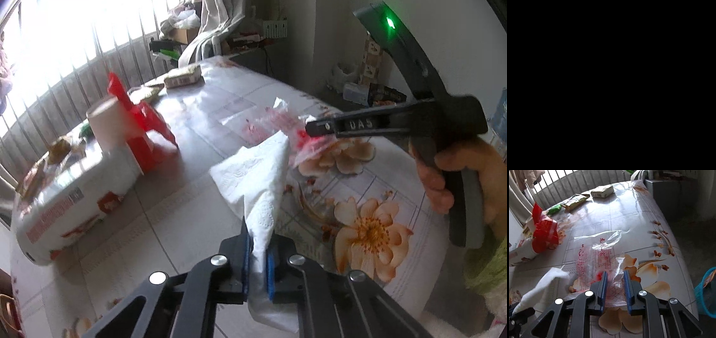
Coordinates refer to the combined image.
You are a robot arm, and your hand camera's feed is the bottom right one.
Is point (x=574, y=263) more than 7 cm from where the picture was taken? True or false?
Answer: true
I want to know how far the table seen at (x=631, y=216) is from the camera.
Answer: I'd say 20.3 cm.
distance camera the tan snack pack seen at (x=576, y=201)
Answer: Somewhere near 30.5 cm.
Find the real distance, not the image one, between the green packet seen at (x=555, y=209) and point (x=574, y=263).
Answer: About 31.1 cm, straight-line.
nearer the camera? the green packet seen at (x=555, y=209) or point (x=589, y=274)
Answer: point (x=589, y=274)
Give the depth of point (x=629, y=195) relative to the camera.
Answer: Its depth is about 26.8 cm.
